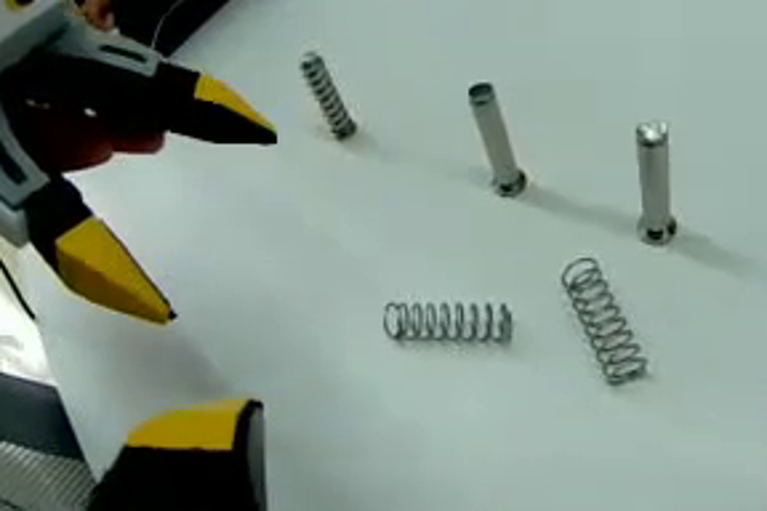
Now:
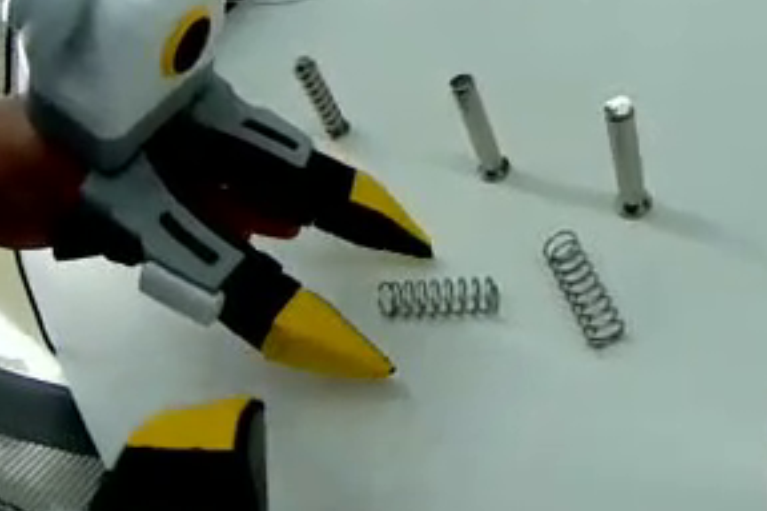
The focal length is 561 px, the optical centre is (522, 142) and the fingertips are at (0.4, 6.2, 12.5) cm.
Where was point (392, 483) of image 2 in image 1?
[396, 495]
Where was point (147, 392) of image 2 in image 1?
[145, 392]
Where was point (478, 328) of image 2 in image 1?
[490, 357]
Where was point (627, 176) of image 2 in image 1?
[654, 203]
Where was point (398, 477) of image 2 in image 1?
[402, 492]
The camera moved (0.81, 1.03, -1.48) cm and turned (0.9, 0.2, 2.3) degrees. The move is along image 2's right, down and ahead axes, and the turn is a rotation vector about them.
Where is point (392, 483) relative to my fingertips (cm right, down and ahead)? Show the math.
Same point in image 1: (396, 495)
Lens distortion: too large to triangulate
Estimated depth ≈ 17.4 cm
Right of the camera ≈ -4.7 cm
Down from the camera ≈ 12.5 cm
From the fingertips = (right, down, depth) − fingertips = (-4.7, 12.5, 17.4) − (0.4, 6.2, 12.5) = (-5.1, 6.3, 4.9) cm
If I closed now, would that point be between the fingertips? no
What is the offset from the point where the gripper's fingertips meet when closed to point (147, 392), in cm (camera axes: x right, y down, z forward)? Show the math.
Same point in image 1: (145, 392)
Lens distortion: too large to triangulate
Estimated depth ≈ 22.3 cm
Right of the camera ≈ -19.5 cm
Down from the camera ≈ 13.1 cm
From the fingertips = (right, down, depth) − fingertips = (-19.5, 13.1, 22.3) − (0.4, 6.2, 12.5) = (-19.9, 6.9, 9.8) cm
If I closed now, would that point be between the fingertips? no
